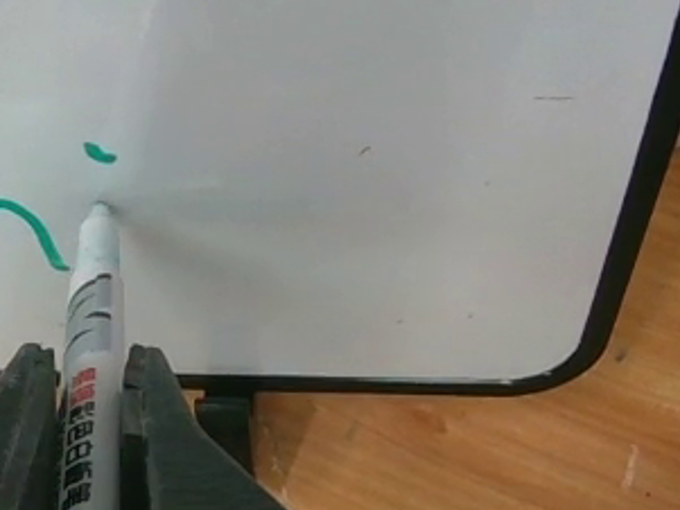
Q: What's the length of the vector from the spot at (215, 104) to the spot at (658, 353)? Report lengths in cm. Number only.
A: 14.8
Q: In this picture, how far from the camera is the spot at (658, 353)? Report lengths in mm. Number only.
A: 277
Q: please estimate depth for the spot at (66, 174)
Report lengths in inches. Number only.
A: 7.9
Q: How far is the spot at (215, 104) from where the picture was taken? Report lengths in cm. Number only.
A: 19.1
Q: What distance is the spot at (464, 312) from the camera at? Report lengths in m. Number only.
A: 0.235
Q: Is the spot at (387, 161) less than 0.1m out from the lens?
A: no
